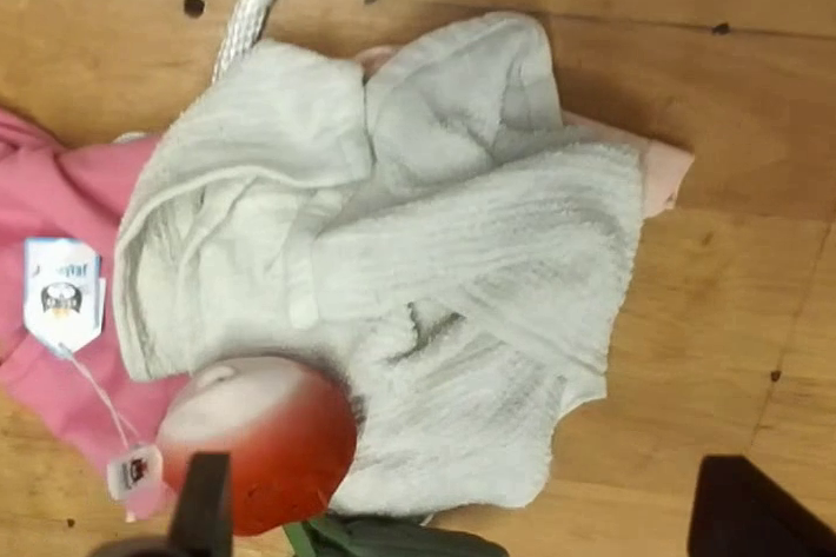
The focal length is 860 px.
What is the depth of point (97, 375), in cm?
43.4
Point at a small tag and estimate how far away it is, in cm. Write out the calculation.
Location: (66, 285)
Endpoints: (64, 238), (64, 356)
Apparent span = 356 - 238 = 118 px
Real span: about 5.2 cm
Distance = focal length * real span / apparent span = 860 * 5.2 / 118 = 37.9 cm
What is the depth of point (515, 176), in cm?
32.0
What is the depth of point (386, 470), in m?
0.393
